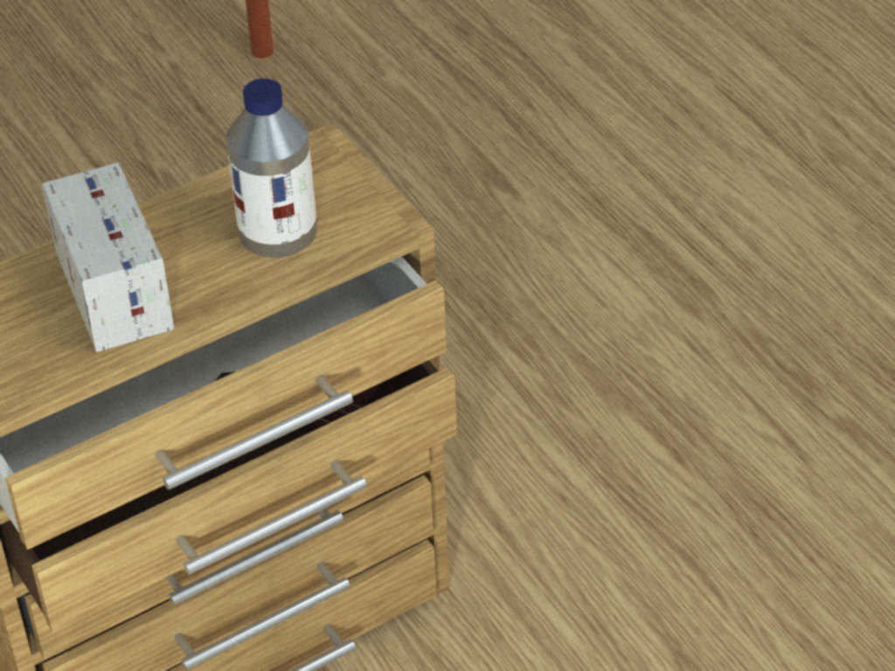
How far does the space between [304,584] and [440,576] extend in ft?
0.595

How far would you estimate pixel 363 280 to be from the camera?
6.241 feet

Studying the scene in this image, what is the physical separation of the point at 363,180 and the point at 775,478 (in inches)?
24.27

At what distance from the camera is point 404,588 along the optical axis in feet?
6.849

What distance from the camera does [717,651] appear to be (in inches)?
82.29

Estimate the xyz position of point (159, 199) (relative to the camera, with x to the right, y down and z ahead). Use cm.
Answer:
(-24.0, -11.3, 185.0)

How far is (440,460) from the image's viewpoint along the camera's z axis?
201.4 cm

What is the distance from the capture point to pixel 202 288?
177.3cm

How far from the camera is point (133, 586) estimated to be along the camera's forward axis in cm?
178.4

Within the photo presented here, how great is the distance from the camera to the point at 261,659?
2.030m

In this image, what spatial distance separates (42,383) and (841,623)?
830 mm

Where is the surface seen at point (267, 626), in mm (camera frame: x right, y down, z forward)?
(-158, 254, 1942)

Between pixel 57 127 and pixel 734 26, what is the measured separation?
2.758ft

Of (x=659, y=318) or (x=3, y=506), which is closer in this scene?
(x=3, y=506)

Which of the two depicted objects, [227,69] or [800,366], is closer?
[800,366]

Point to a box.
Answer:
(108, 257)

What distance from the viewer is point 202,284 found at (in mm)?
1777

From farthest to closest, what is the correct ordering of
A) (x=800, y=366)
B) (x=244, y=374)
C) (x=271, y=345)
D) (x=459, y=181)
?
(x=459, y=181)
(x=800, y=366)
(x=271, y=345)
(x=244, y=374)
